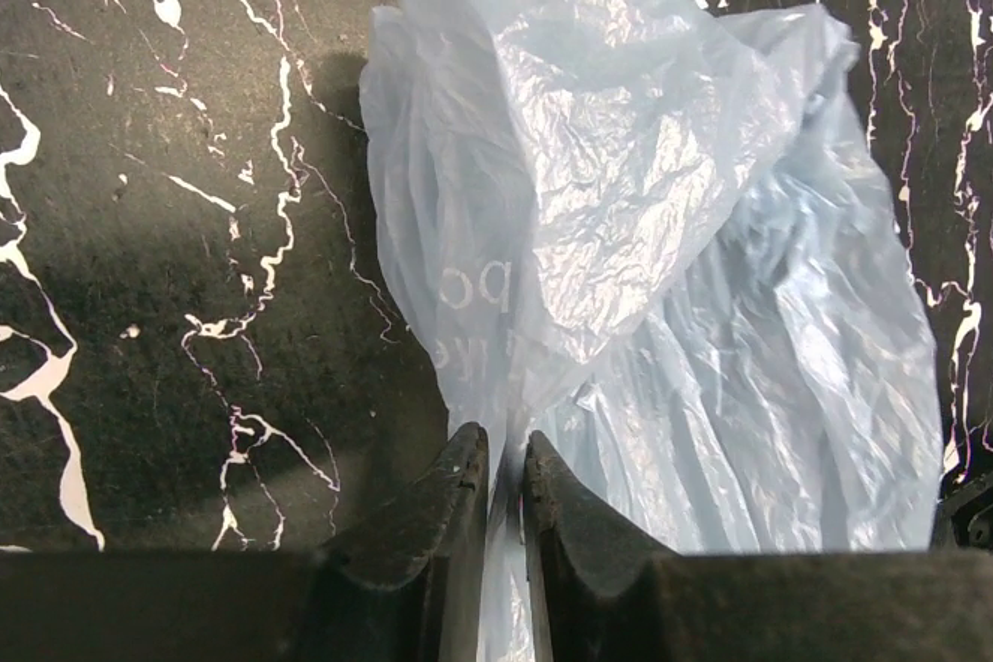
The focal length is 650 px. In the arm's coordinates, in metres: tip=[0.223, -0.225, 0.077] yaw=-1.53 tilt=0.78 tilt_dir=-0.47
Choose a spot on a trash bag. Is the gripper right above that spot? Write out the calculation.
Trash bag: pixel (644, 258)
Spot straight below the gripper: (413, 379)
Error right in the image ≈ 0.029 m
Error up in the image ≈ 0.042 m
Image right, in the arm's axes = (cos(yaw), sin(yaw)) = (cos(-1.53), sin(-1.53)) = (0.041, -0.999)
Image up, in the arm's axes = (-sin(yaw), cos(yaw)) = (0.999, 0.041)
Move = error right · image right + error up · image up = 0.029 · (0.041, -0.999) + 0.042 · (0.999, 0.041) = (0.043, -0.027) m
New position = tip + move = (0.223, -0.225) + (0.043, -0.027) = (0.266, -0.252) m
Distance to move = √(0.043² + (-0.027)²) = 0.051 m
Lined up (within 0.02 m)? 0.051 ≥ 0.02, so no
